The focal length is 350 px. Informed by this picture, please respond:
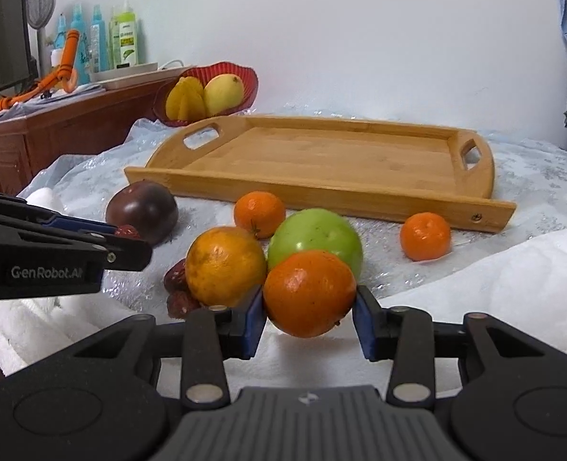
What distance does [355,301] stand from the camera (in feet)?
0.433

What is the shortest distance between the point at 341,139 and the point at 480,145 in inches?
7.38

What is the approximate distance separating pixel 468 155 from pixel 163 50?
2.878ft

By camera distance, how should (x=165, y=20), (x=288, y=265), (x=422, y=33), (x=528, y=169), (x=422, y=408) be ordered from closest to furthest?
(x=422, y=408)
(x=288, y=265)
(x=528, y=169)
(x=422, y=33)
(x=165, y=20)

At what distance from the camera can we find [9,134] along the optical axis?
18.10 inches

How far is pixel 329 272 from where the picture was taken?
0.421 feet

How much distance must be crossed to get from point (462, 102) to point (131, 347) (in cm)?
81.6

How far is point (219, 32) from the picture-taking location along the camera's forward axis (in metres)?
0.812

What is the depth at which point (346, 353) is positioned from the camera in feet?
0.574

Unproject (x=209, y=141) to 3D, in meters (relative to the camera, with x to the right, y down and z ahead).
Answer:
(-0.100, -0.117, 0.456)

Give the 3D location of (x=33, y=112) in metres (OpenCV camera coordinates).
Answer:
(-0.432, -0.190, 0.470)

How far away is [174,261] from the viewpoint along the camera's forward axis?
0.264 metres

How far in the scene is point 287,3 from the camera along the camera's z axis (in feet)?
2.363

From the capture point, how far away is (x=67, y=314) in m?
0.194

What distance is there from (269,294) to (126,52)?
88.1cm

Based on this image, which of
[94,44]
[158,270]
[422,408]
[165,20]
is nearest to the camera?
[422,408]

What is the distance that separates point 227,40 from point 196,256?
798 mm

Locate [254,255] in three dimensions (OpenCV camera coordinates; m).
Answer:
(-0.016, 0.014, 0.203)

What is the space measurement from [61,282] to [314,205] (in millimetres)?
219

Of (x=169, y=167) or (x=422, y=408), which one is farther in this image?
(x=169, y=167)

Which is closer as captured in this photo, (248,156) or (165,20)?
(248,156)

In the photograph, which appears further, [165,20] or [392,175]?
[165,20]

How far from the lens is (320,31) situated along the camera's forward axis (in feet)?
2.394
